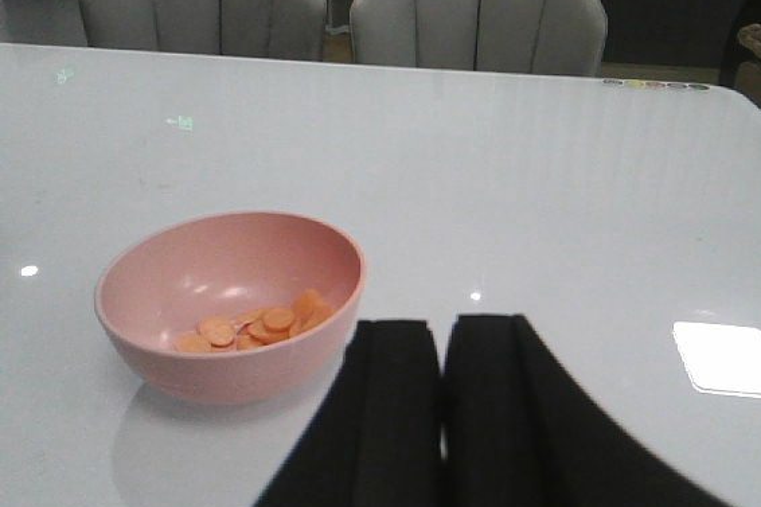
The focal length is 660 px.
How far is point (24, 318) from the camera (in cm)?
40.1
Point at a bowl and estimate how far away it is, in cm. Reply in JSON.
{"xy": [229, 262], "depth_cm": 40.9}
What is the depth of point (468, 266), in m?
0.471
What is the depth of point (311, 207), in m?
0.540
